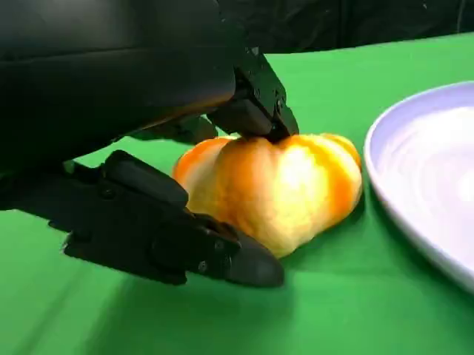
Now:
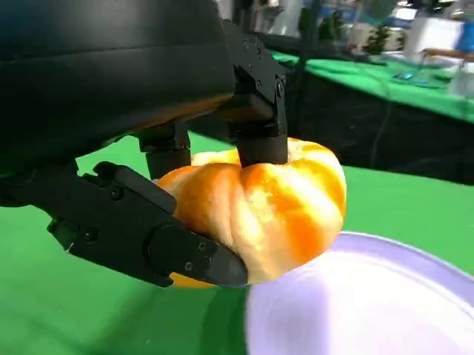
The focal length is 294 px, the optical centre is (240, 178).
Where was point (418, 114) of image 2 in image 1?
out of view
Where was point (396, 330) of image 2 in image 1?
out of view
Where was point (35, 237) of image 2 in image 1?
hidden
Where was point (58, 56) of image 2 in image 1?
on the gripper
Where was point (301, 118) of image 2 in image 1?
[358, 15]
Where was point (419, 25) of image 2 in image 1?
out of view
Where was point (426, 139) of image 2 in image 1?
out of view
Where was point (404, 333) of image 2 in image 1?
out of view
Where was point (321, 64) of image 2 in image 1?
out of view
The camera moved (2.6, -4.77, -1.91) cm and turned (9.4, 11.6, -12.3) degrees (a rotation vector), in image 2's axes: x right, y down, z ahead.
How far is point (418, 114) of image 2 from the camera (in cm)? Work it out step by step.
Same point in image 1: out of view, so can't triangulate
Depth by eye ~ 73.3 cm
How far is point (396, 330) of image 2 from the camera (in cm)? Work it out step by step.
Same point in image 1: out of view, so can't triangulate
Depth by eye ~ 19.8 cm
